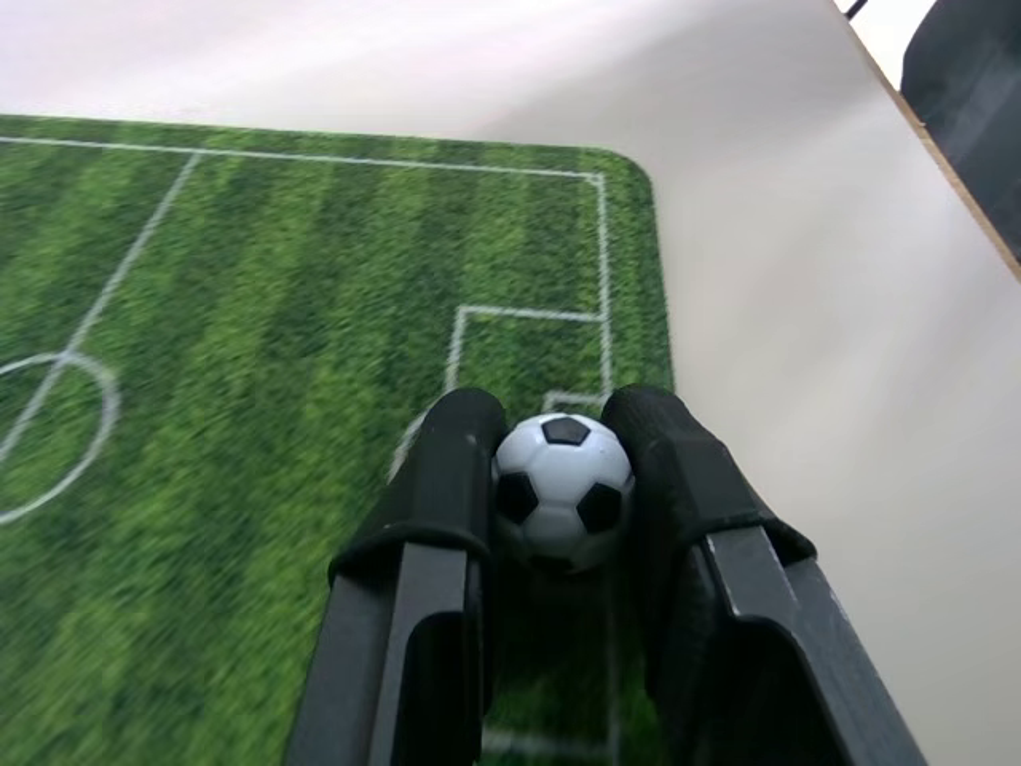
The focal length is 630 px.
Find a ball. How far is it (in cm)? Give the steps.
Pixel: (562, 466)
Opposite edges: (563, 414), (563, 573)
Apparent span = 573 - 414 = 159 px
Physical span ≈ 2.1 cm
Depth = focal length * physical span / apparent span = 630 * 2.1 / 159 = 8.3 cm
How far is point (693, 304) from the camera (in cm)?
13.6
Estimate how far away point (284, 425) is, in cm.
11.0
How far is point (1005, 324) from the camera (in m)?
0.134
